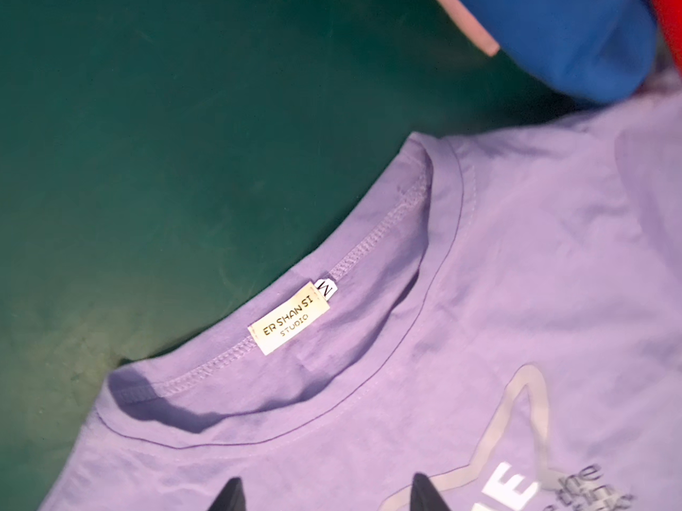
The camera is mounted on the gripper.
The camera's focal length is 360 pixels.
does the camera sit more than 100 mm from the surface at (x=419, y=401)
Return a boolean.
True
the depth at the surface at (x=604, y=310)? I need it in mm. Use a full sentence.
In camera coordinates, the surface at (x=604, y=310) has a depth of 230 mm.
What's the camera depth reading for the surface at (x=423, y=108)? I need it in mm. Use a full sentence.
The surface at (x=423, y=108) sits 188 mm from the camera.
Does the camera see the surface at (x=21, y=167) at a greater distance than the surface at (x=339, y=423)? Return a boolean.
False
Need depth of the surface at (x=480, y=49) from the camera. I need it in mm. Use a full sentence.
The surface at (x=480, y=49) appears at a camera distance of 191 mm.
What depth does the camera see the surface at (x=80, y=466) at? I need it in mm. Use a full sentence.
Seen from the camera, the surface at (x=80, y=466) lies at a depth of 163 mm.
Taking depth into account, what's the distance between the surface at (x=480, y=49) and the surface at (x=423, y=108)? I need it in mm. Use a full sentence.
The direct distance between the surface at (x=480, y=49) and the surface at (x=423, y=108) works out to 41 mm.
